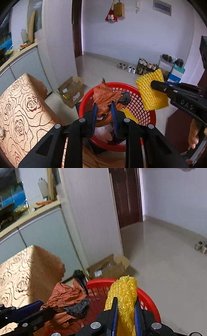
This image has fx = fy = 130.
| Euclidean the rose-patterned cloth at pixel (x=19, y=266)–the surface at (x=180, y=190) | 1.817 meters |
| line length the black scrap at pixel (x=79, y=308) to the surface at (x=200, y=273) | 1.252 meters |
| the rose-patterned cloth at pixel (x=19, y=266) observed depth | 0.410 meters |
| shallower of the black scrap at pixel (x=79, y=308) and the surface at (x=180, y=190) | the black scrap at pixel (x=79, y=308) |
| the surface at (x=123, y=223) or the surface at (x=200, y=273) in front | the surface at (x=200, y=273) |
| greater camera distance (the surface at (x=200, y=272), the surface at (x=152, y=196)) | the surface at (x=152, y=196) |
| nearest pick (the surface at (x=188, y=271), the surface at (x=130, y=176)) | the surface at (x=188, y=271) |
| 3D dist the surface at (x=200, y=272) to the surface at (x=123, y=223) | 1.433 meters |
